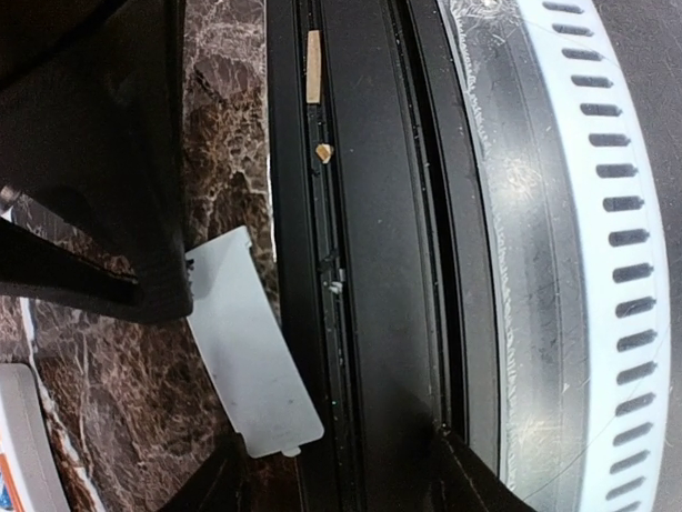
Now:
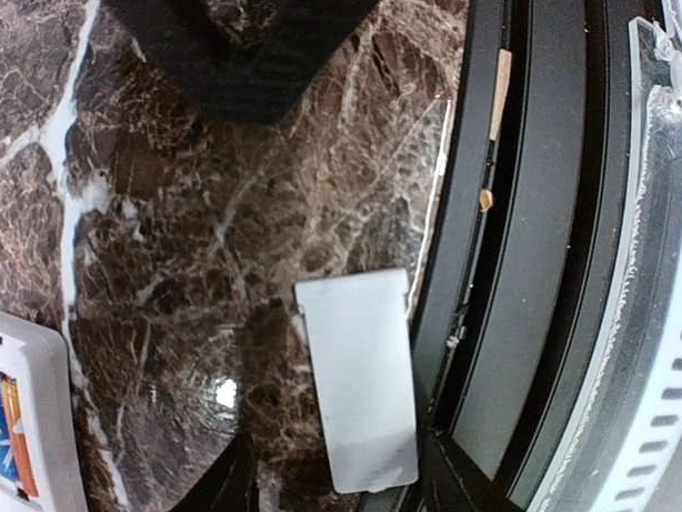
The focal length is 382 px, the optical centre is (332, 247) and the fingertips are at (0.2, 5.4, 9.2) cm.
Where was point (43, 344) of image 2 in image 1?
[12, 372]
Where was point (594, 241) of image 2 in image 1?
[441, 145]
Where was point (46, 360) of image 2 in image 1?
[14, 385]
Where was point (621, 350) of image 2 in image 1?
[524, 238]
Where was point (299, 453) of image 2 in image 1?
[223, 426]
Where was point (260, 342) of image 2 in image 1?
[162, 325]
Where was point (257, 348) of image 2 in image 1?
[160, 331]
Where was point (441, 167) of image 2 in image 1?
[265, 138]
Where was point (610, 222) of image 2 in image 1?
[452, 123]
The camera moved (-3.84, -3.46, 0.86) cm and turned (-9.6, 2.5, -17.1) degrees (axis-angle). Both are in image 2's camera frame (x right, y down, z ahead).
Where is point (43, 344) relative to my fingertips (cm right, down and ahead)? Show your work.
Match in image 1: (12, 372)
Lens distortion: too large to triangulate
Depth by eye ~ 8.2 cm
Right of the camera ~ -8.0 cm
Down from the camera ~ 2.7 cm
Offset = (right, down, depth) - fingertips = (-8.0, 2.7, 8.2) - (0.2, 5.4, 9.2) = (-8.2, -2.7, -1.0) cm
Is that point where the fingertips would close? no
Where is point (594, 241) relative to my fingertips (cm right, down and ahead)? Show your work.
Match in image 1: (441, 145)
Lens distortion: too large to triangulate
Depth by eye ~ 9.2 cm
Right of the camera ~ 7.5 cm
Down from the camera ~ -0.2 cm
Offset = (right, down, depth) - fingertips = (7.5, -0.2, 9.2) - (0.2, 5.4, 9.2) = (7.3, -5.6, 0.0) cm
Is that point where the fingertips would close? no
